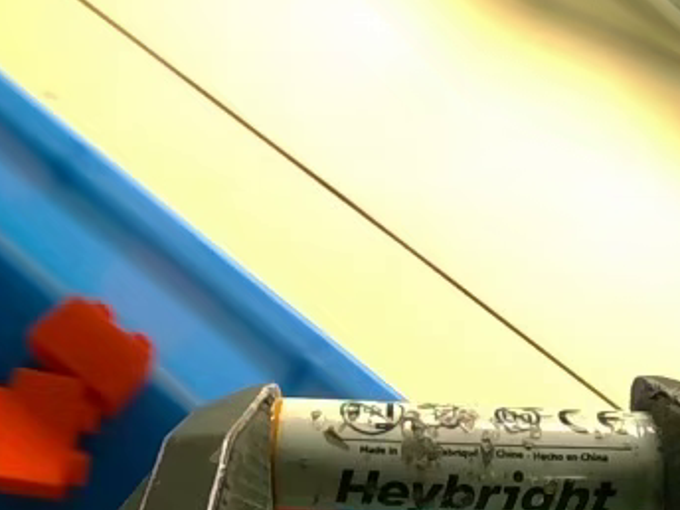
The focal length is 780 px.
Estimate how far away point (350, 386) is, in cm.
18.7
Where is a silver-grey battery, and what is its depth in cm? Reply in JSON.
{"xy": [461, 463], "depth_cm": 9.4}
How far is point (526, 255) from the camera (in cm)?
32.3
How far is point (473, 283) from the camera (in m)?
0.308
